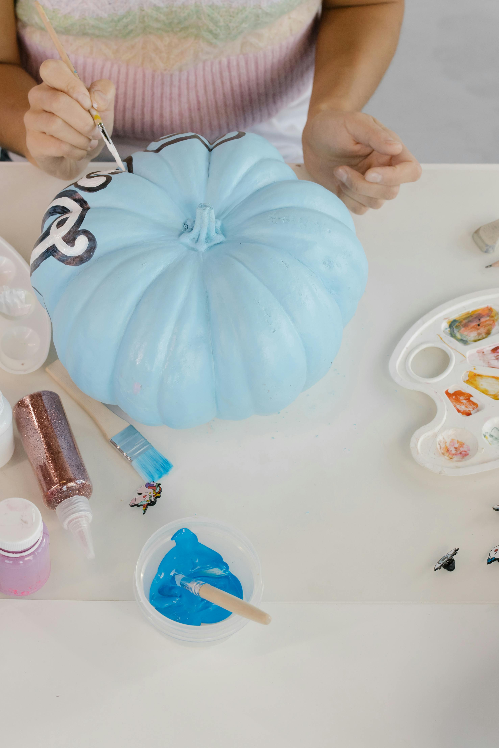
Prompt: Can you estimate how wide the rose gold glitter glue bottle @ 57,463 actually is? Answer in a sentence.
Response: Edge to edge, the rose gold glitter glue bottle @ 57,463 spans 4.2 cm.

Prompt: The rose gold glitter glue bottle @ 57,463 length? Answer in a sentence.
Response: Judging from the image, the rose gold glitter glue bottle @ 57,463 is about 15.2 cm long.

Prompt: Could you tell me how far apart the light blue pumpkin @ 197,280 and the flat paintbrush @ 115,429 really are? Answer in a sentence.
Response: The actual distance between the light blue pumpkin @ 197,280 and the flat paintbrush @ 115,429 is close to 17.1 cm.

Prompt: How wide is the light blue pumpkin @ 197,280 from the gripper's point of view? Answer in a sentence.
Response: To fit around the light blue pumpkin @ 197,280, the fingers should spread 28.2 cm.

Prompt: Is the plastic cup of blue paint @ 226,550 more than 8.3 cm wide, edge to edge? Return a boolean.
Response: True

Prompt: what is distance between the plastic cup of blue paint @ 226,550 and the rose gold glitter glue bottle @ 57,463
Answer in a sentence.
Response: The estimated distance from the rose gold glitter glue bottle @ 57,463 to the plastic cup of blue paint @ 226,550 is 16.6 cm.

